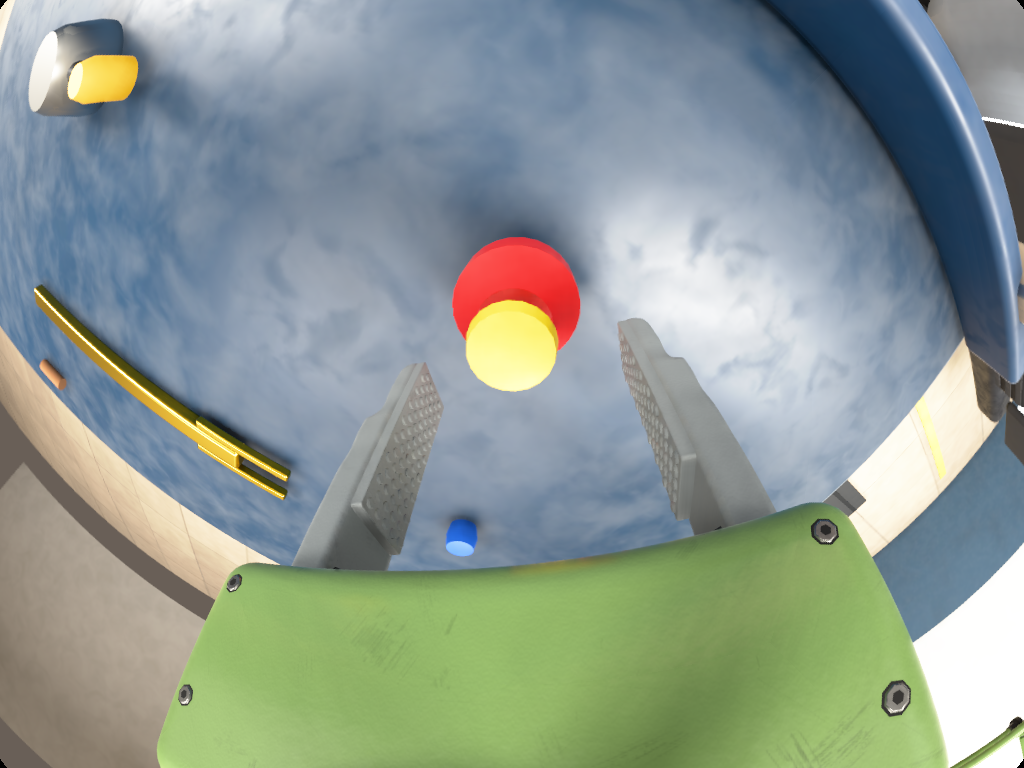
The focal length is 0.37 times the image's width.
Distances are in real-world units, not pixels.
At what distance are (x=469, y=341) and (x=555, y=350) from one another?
0.081ft

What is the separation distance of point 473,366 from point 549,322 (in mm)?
26

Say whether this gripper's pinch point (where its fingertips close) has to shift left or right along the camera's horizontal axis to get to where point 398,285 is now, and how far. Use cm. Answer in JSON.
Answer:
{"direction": "left", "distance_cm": 6.0}

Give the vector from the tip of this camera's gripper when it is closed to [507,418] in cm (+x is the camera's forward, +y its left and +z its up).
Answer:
(7.0, 0.8, -2.9)

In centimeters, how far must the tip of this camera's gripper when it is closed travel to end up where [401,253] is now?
8.1

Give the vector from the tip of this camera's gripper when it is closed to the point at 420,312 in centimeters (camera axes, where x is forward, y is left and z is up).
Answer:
(3.8, 5.1, 2.6)

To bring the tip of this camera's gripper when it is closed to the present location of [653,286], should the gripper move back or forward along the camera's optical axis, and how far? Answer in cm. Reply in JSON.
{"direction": "forward", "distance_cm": 2.5}

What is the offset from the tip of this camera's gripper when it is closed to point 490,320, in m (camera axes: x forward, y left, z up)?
(-0.041, 0.011, 0.008)

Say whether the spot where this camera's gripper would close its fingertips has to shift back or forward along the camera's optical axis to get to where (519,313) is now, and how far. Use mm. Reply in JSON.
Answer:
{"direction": "back", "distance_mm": 43}

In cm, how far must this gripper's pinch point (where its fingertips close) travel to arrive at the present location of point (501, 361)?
3.6

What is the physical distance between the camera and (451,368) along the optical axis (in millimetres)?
201

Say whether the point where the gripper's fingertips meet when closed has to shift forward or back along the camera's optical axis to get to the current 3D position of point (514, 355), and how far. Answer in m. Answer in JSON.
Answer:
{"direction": "back", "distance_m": 0.036}

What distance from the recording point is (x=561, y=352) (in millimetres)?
192

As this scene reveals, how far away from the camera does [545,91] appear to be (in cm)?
12.6

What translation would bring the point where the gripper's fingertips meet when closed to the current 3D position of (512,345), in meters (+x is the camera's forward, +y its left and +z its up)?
(-0.038, 0.005, 0.002)

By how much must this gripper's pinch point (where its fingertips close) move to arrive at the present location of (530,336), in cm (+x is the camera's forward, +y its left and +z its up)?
(-3.9, 0.0, 0.4)

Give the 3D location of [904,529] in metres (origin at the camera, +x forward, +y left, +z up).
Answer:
(1.777, -3.225, -1.195)

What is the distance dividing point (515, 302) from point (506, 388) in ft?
0.09

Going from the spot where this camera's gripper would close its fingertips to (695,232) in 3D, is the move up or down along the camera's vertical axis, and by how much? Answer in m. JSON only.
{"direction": "up", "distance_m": 0.061}

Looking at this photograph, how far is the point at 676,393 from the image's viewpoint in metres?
0.09
